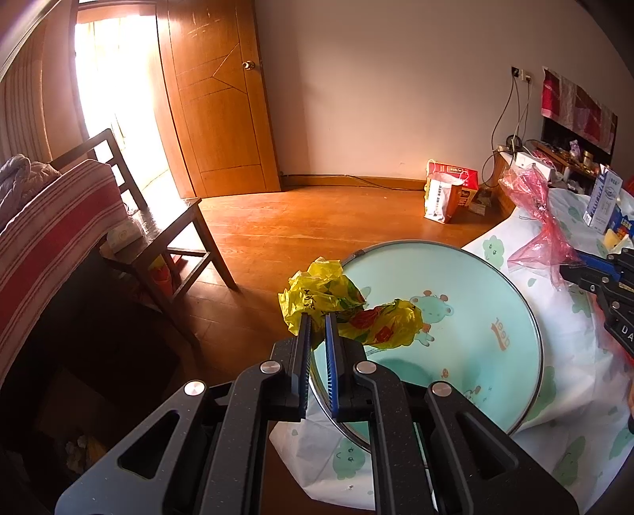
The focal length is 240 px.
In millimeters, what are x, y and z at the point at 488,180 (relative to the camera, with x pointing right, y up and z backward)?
(1270, 596, -1417)

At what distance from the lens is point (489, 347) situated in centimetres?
21.8

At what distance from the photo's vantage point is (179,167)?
173.2cm

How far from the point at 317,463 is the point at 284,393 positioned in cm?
31.2

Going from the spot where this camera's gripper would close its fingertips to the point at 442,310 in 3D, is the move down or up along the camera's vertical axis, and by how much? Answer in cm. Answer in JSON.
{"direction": "down", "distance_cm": 3.2}

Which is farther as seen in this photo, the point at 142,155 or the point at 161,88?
the point at 142,155

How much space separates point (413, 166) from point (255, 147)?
43.77 inches

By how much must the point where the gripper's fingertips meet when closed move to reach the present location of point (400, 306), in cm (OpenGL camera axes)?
(6.0, 0.2, -3.5)

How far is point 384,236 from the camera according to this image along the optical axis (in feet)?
4.158

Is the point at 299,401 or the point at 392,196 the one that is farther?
the point at 392,196

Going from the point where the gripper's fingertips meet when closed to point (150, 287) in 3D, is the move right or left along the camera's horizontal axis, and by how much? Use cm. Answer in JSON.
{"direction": "left", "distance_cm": 52.4}

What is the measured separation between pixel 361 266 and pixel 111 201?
57.2cm

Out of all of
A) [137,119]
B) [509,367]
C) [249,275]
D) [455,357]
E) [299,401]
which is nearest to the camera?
[299,401]

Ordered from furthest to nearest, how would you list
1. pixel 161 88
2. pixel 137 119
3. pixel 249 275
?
pixel 137 119 → pixel 161 88 → pixel 249 275

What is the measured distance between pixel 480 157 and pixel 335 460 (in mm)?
1850

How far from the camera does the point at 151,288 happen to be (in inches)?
25.34

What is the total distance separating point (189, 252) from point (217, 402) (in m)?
1.088

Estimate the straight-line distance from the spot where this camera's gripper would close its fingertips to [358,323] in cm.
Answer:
3.0

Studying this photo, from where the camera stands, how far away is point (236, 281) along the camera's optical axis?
1.114 meters

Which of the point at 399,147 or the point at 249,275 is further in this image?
the point at 399,147

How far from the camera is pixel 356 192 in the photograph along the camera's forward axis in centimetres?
164.7

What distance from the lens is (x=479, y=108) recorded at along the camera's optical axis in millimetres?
1104

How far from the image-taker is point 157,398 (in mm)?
650

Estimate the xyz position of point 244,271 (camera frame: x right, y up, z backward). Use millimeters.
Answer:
(-355, -52, -1161)

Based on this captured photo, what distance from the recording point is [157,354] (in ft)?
2.310

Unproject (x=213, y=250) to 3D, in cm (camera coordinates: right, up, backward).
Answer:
(-42.3, 3.9, -93.8)

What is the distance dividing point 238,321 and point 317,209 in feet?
2.874
